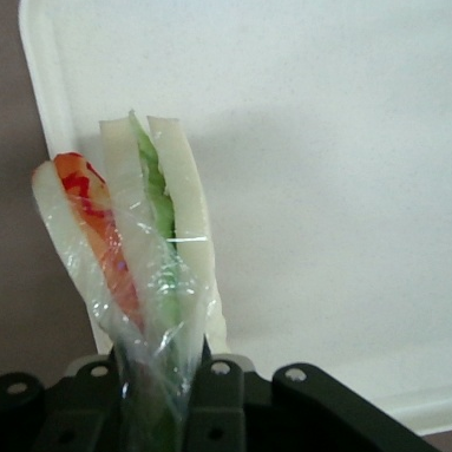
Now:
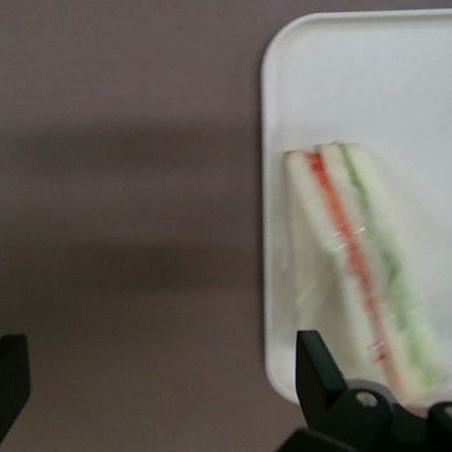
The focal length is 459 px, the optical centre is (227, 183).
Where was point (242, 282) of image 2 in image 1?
[68, 333]
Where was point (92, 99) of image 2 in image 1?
out of view
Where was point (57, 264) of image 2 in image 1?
out of view
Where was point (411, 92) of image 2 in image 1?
[243, 40]
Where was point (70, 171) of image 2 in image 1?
out of view
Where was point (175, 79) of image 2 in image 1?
out of view
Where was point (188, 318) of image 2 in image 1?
hidden
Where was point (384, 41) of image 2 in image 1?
out of view
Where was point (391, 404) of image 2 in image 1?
on the gripper
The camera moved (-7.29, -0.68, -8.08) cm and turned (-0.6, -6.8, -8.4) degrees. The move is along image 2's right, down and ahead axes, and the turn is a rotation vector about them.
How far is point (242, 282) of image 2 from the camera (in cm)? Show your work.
Same point in image 1: (68, 333)
Lens distortion: small
Corrected for the turn = (68, 333) rotated by (0.6, 6.8, 8.4) degrees = (108, 303)
Parallax in x = 108 - 242 = -134 px
Pixels from centre = 108 - 227 = -119 px
Depth = (focal length * move right - pixels from centre * move ahead) / parallax = (459 * (-7.29) - (-119) * (-8.08)) / (-134) = (-3346.11 - 961.52) / (-134) = -4307.63 / (-134) = 32.1 cm
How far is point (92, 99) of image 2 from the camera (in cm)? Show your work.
Same point in image 1: out of view, so can't triangulate
Depth by eye: about 29.8 cm
